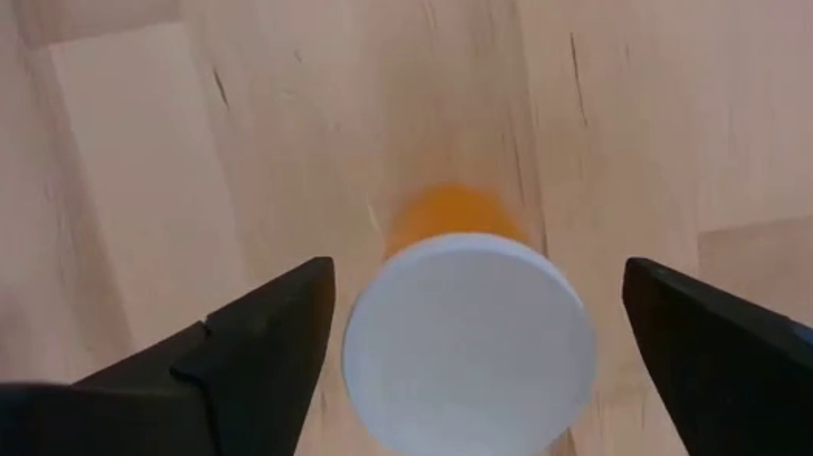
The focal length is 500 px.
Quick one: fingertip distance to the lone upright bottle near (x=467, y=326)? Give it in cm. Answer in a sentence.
From the fingertips, the distance to the lone upright bottle near (x=467, y=326) comes to 2.5 centimetres.

